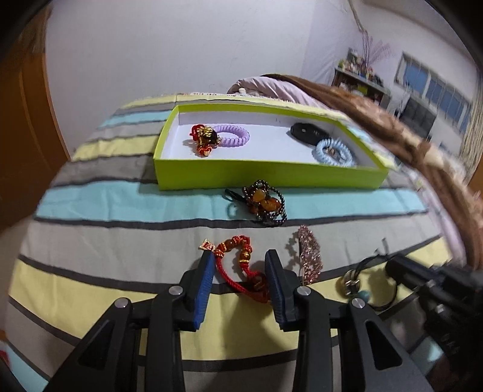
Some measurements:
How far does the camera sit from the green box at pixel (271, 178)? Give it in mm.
167 mm, roughly.
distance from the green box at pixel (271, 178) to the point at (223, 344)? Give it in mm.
Straight line: 139 mm.
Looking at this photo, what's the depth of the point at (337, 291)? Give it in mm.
Approximately 115 mm.
